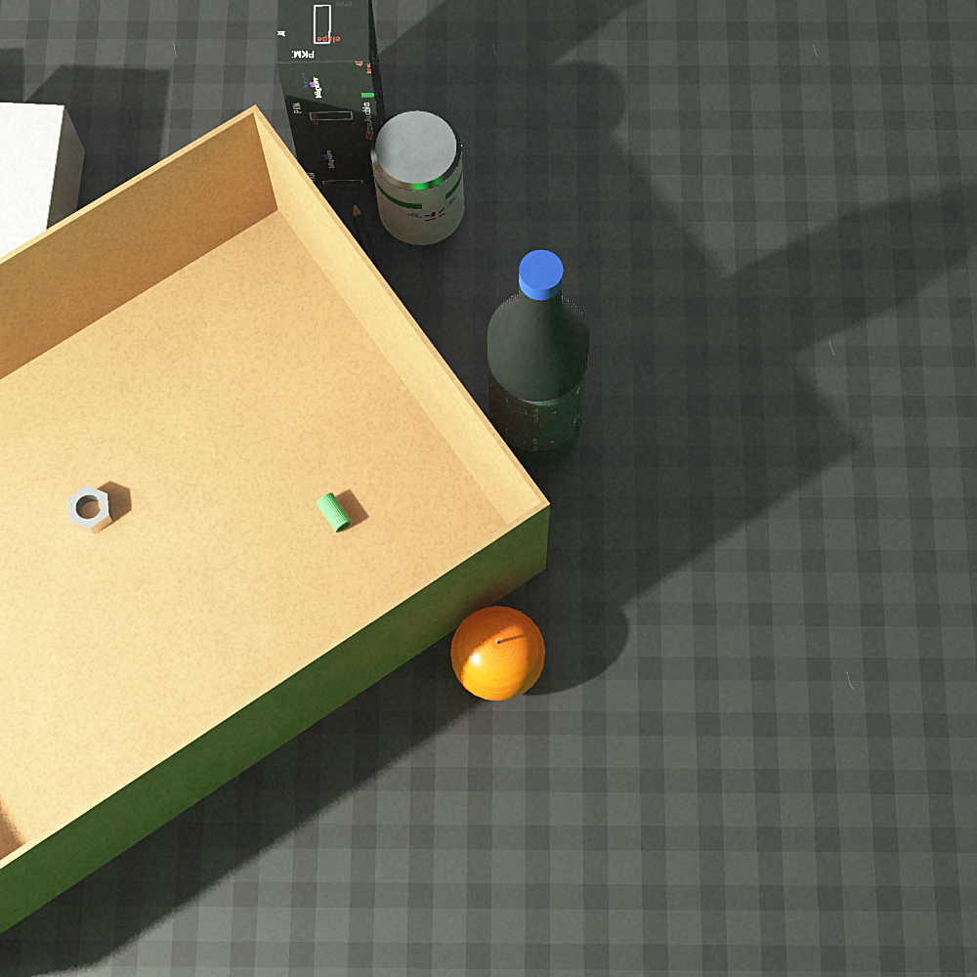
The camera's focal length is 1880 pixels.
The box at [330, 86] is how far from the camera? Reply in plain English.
149 cm or so.
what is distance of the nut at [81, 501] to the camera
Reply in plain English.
Roughly 154 cm.
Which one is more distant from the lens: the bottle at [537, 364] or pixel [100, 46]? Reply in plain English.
pixel [100, 46]
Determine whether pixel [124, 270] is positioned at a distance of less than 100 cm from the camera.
no
